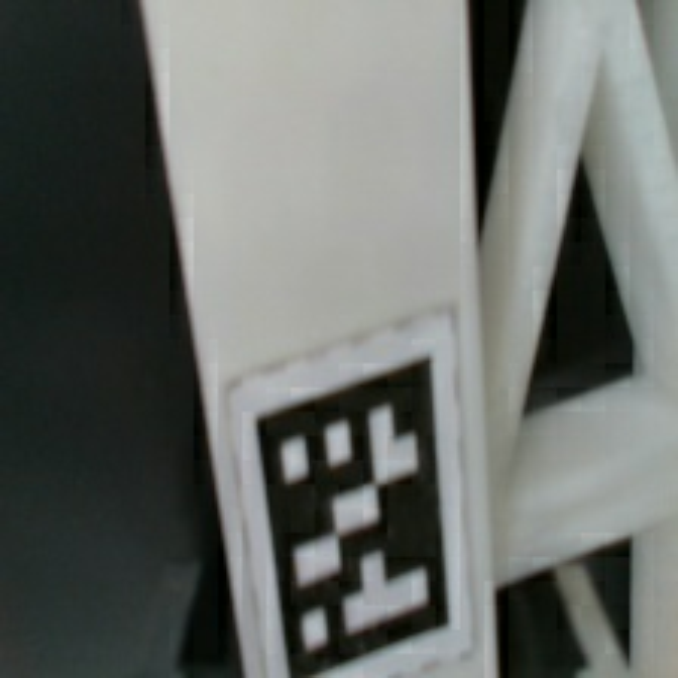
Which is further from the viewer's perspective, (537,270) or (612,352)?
(612,352)

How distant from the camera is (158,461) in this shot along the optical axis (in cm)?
8.2

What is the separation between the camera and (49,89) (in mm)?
71

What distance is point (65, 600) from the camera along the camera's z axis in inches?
3.32

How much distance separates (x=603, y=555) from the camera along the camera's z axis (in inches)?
3.72

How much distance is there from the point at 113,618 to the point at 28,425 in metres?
0.024

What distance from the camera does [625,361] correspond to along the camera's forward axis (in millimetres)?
90

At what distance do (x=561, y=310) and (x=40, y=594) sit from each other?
3.79 inches

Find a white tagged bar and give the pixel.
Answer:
[319, 243]

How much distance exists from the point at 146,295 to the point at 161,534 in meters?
0.024

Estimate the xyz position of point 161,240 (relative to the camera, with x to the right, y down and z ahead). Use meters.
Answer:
(-0.029, -0.008, 0.077)

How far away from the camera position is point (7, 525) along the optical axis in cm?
8.1

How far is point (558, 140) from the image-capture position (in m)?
0.066

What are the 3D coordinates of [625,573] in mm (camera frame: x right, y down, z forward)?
(56, 27, 96)

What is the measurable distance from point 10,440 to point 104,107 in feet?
0.115

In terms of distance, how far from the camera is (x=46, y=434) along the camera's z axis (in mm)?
79
